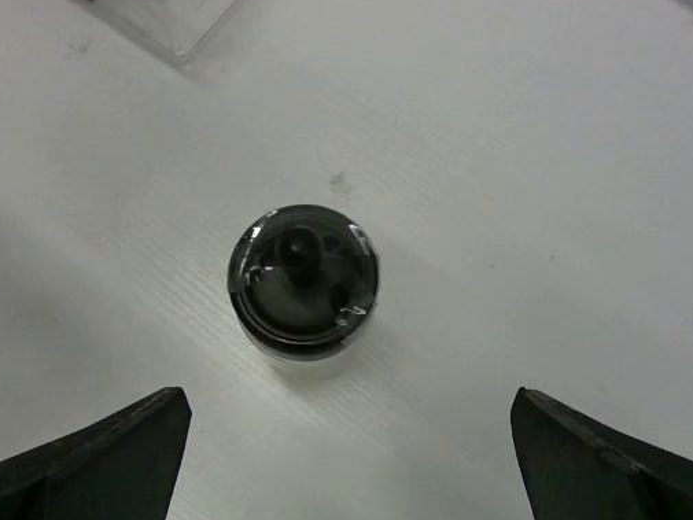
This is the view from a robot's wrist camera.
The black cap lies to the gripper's left.
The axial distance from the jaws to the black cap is 2.5 inches.
